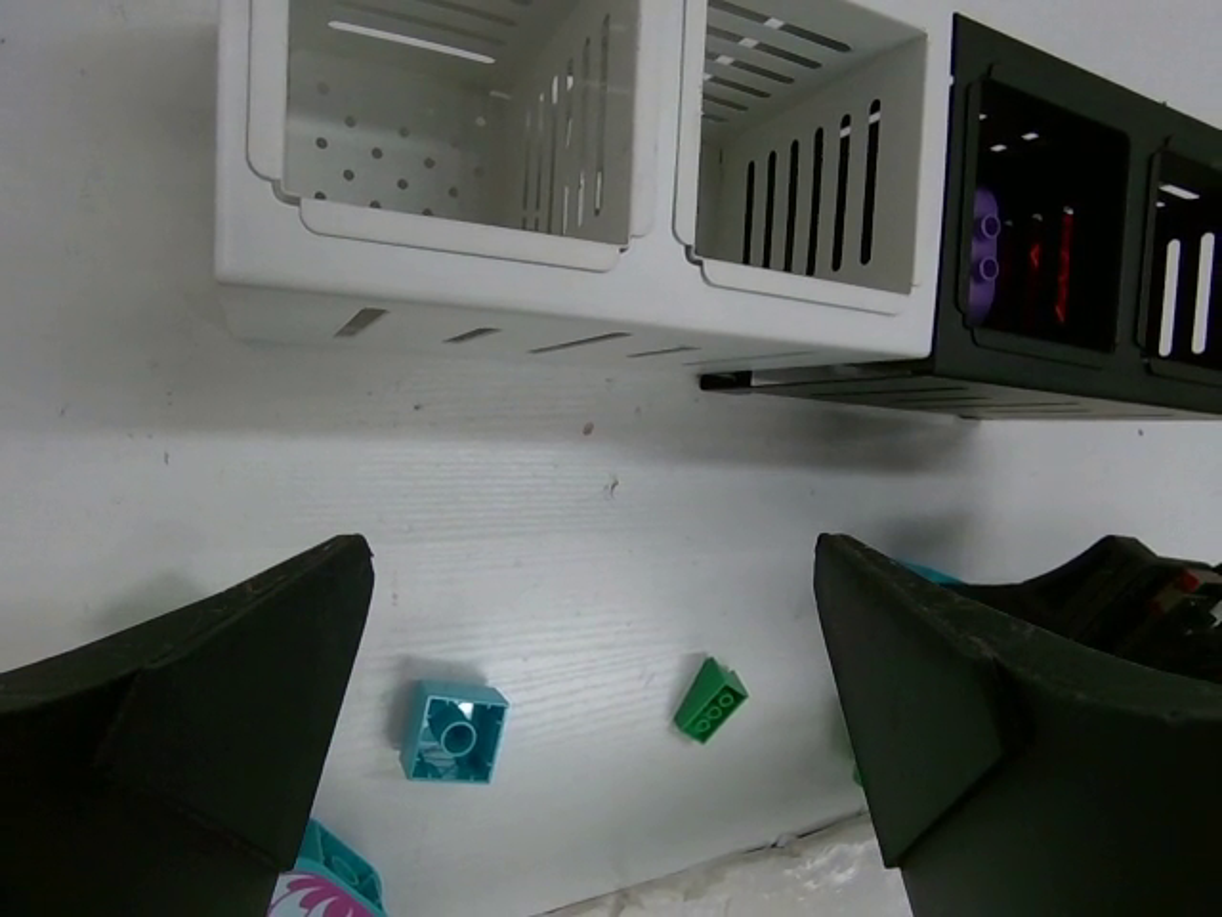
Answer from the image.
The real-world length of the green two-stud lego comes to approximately 3.4cm.
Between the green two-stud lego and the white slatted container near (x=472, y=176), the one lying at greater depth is the green two-stud lego.
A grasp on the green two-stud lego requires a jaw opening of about 2.1cm.
